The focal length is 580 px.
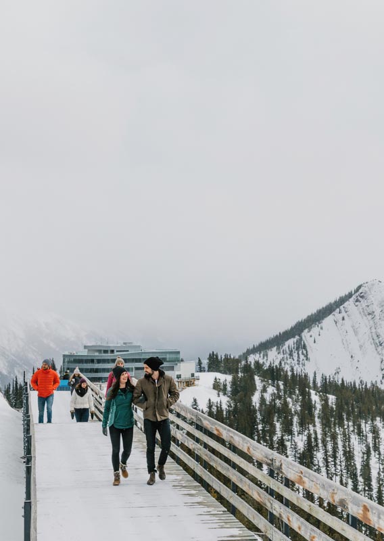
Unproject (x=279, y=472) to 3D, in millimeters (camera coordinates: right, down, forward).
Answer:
(1101, 2539, 7301)

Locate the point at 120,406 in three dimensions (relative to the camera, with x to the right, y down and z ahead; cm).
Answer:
(-132, 252, 1075)

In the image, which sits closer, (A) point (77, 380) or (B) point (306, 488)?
(B) point (306, 488)

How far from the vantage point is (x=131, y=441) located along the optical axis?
1098 cm

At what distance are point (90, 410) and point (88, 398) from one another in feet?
6.13

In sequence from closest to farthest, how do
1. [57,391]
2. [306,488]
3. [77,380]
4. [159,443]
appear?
[306,488], [159,443], [77,380], [57,391]

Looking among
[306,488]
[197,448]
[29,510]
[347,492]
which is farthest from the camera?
[197,448]

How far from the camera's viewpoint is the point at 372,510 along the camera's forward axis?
16.6 feet

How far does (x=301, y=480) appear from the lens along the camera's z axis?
673 centimetres

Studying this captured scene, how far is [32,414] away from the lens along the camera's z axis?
63.4 feet

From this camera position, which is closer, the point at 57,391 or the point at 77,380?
the point at 77,380

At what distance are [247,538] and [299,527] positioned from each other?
154 cm

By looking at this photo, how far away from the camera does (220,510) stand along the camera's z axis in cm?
923

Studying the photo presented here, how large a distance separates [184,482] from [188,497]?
3.60 ft

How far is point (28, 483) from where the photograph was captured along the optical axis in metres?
11.0

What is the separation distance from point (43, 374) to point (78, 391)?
72.8 inches

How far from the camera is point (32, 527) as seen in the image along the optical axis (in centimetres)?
814

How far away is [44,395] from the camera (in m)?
18.2

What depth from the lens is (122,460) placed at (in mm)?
11094

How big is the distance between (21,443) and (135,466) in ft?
45.2

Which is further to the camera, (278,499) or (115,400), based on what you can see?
(115,400)

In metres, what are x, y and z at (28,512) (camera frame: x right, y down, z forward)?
(-2.60, 3.86, 9.24)

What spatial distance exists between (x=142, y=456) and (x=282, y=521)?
680cm
